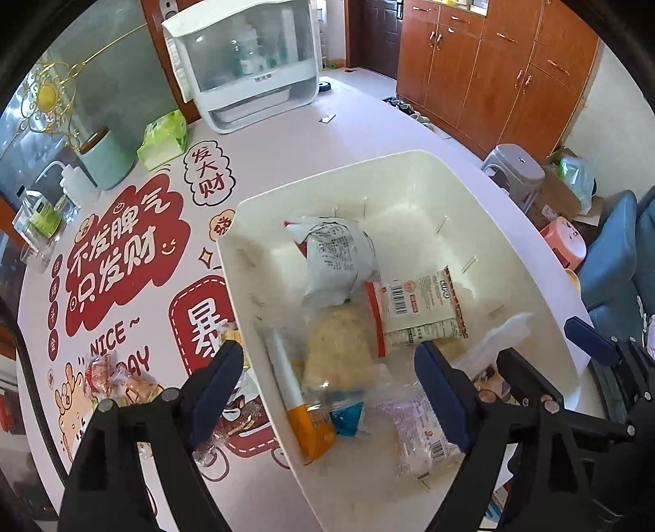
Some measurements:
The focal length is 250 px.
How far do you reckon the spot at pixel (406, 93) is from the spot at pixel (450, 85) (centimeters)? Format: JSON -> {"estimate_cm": 48.1}
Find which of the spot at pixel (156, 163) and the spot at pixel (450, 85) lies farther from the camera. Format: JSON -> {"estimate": "spot at pixel (450, 85)"}
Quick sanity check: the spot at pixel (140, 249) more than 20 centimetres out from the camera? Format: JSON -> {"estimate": true}
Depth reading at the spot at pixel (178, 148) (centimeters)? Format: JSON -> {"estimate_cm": 39.8}
